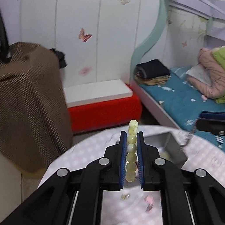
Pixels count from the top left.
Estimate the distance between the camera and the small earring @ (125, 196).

25.2cm

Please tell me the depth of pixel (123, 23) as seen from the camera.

107.3cm

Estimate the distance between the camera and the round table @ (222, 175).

24.7cm

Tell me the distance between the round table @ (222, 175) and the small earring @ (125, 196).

26.8cm

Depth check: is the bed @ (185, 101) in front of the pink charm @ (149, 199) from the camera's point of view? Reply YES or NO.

NO

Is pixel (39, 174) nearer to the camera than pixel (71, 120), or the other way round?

pixel (39, 174)

